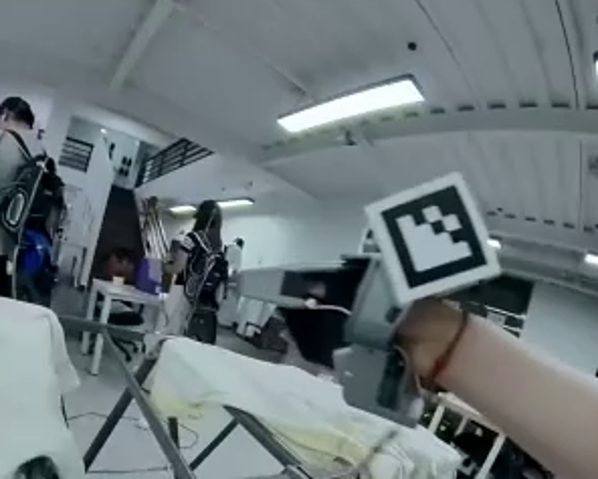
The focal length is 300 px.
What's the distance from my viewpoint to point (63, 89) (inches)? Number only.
99.6
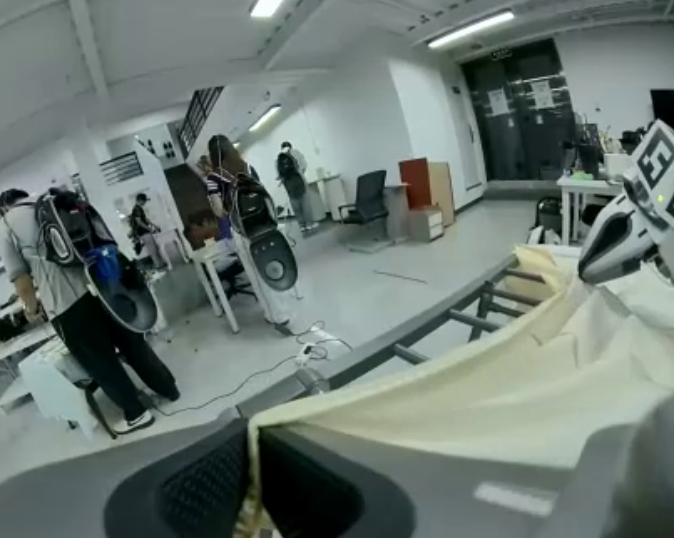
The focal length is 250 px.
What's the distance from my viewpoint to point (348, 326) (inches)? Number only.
74.6
